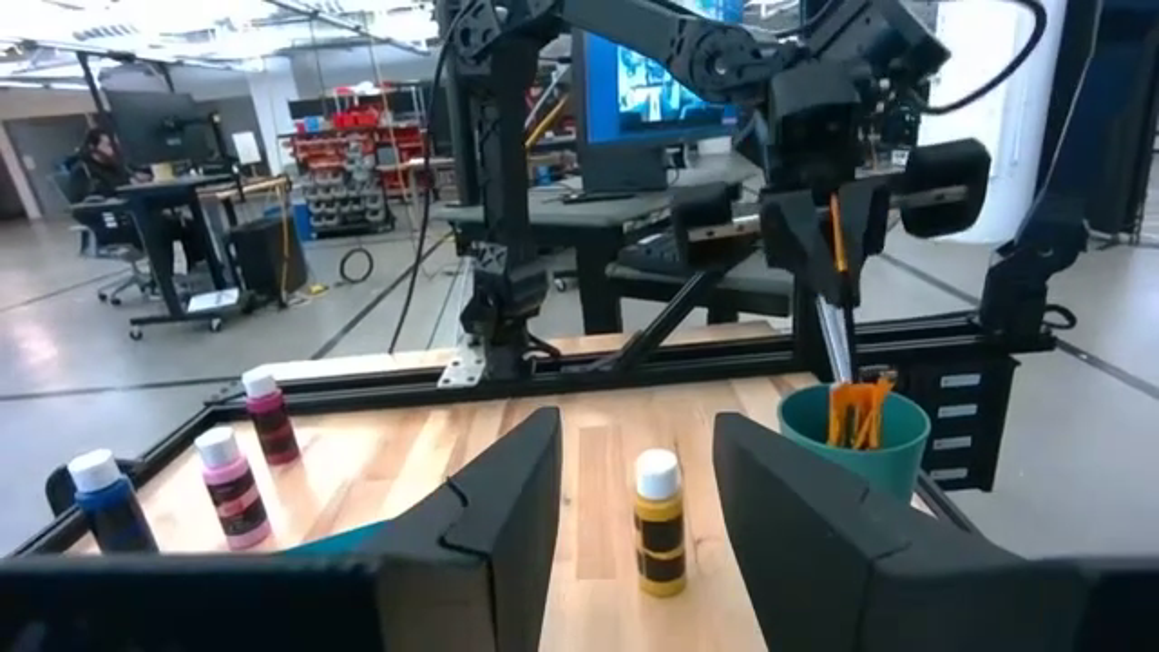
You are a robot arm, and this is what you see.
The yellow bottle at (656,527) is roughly 1.2 inches across.
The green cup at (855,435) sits 13.3 inches from the camera.
